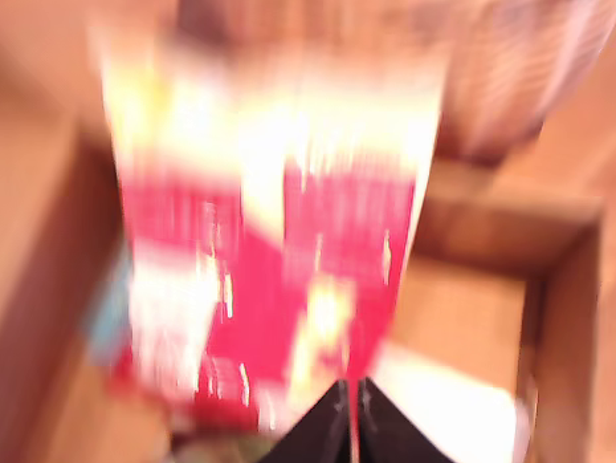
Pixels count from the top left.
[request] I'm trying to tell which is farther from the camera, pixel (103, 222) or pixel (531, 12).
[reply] pixel (103, 222)
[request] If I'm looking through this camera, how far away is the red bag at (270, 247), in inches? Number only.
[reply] 9.2
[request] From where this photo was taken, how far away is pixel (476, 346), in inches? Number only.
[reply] 10.2
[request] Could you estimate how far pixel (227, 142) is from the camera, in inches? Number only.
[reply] 8.9
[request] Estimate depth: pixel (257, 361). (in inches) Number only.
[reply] 9.0
